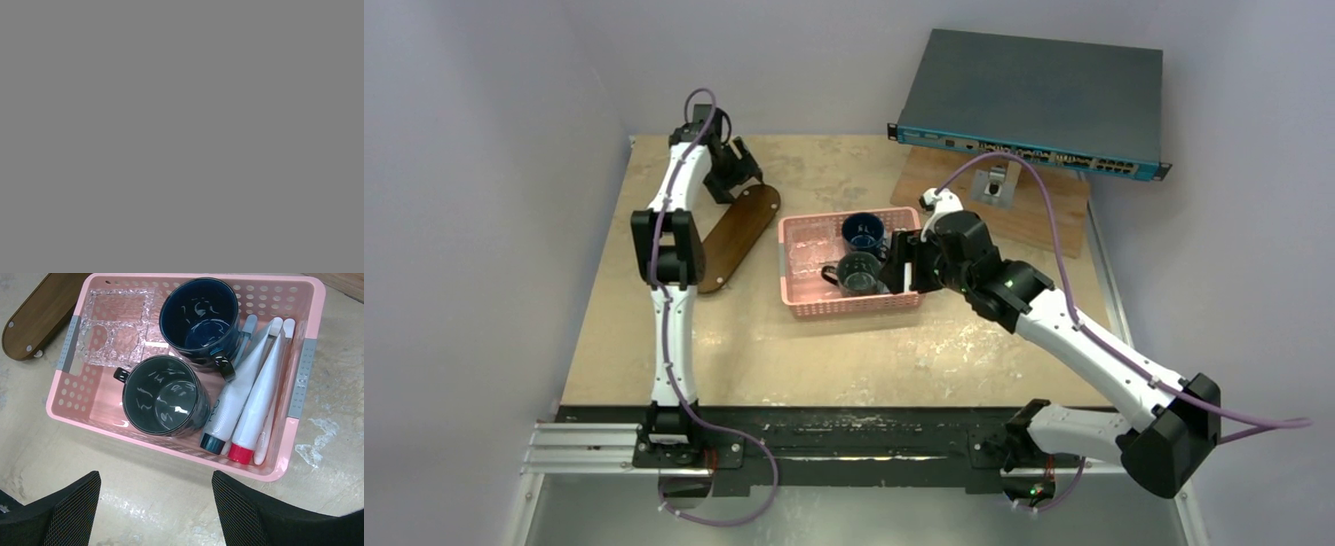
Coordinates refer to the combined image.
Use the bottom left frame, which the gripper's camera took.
1. Does the direction the gripper faces take it within 49 mm of the dark mug at <162, 395>? (yes/no)
no
2. How far is the dark cap at <212, 443> in front of your fingers, counting only the gripper's forward direction (mm)? No need to be exact.
109 mm
3. Identify whether the blue mug at <200, 315> is left or right of the gripper in the image.
right
4. What's the forward offset of the dark mug at <162, 395> from the fingertips along the tool axis (mm)? No need to be exact.
191 mm
5. How far must the fingertips go to be at the blue-grey toothbrush at <249, 325> (mm)? No need to be exact.
255 mm
